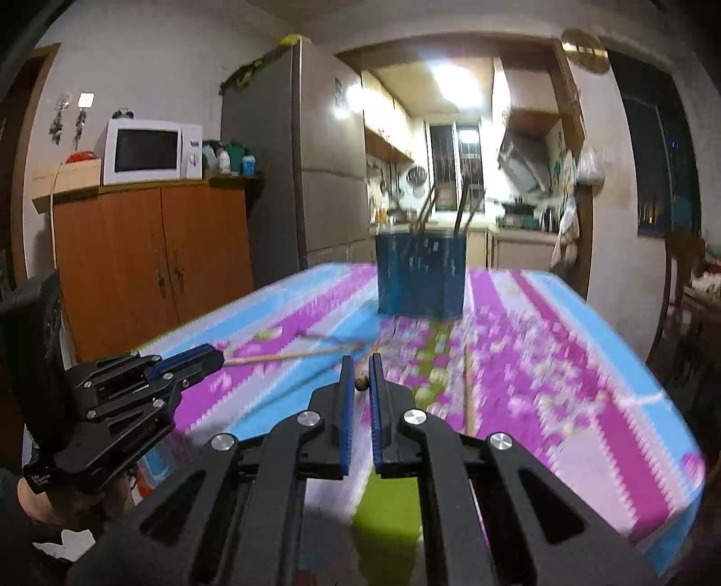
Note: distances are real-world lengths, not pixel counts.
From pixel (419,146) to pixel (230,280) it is 329.9 cm.
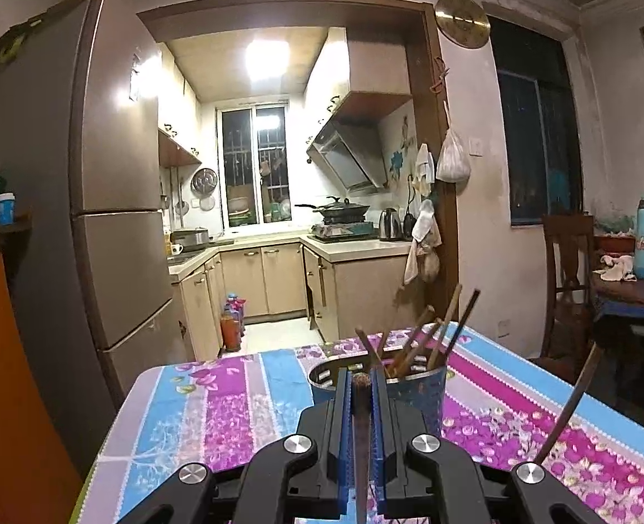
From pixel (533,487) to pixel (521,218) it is 201.4 cm.
